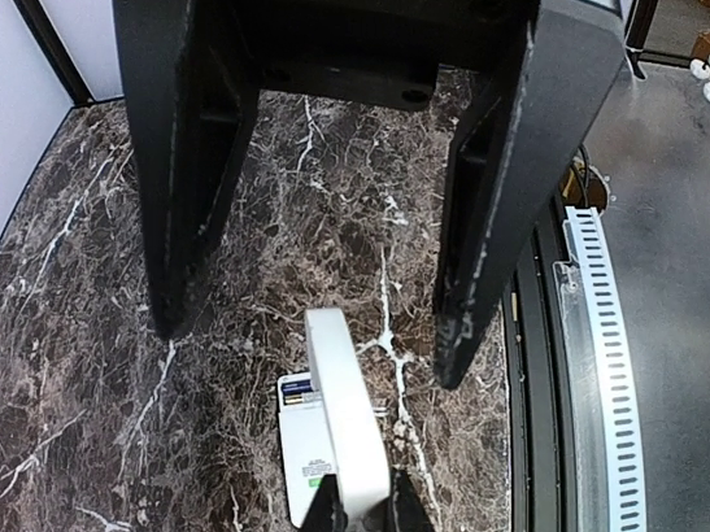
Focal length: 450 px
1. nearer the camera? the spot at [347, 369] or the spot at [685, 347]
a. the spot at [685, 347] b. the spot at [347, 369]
b.
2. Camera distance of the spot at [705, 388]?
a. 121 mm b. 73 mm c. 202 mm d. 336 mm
d.
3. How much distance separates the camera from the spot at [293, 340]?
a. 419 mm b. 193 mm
a.
